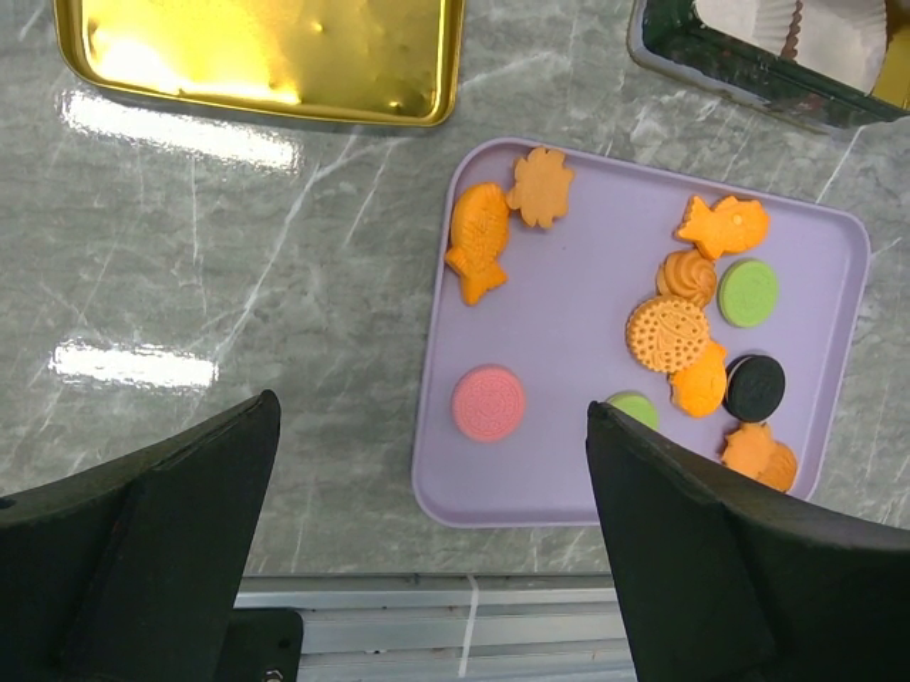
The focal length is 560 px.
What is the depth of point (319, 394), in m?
0.301
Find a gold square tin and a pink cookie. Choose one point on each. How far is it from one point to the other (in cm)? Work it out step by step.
Gold square tin: pixel (330, 60), depth ≈ 27.0 cm
Pink cookie: pixel (488, 397), depth ≈ 32.1 cm
Offset across the image ≈ 18.7 cm
Depth offset = 32.1 - 27.0 = 5.1 cm
Distance = √(offset across the image² + depth offset²) = √(18.7² + 5.1²) = 19.4 cm
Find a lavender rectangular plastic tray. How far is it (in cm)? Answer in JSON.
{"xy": [550, 326], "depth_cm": 33.0}
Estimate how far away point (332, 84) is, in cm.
27.2
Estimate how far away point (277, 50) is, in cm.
26.3
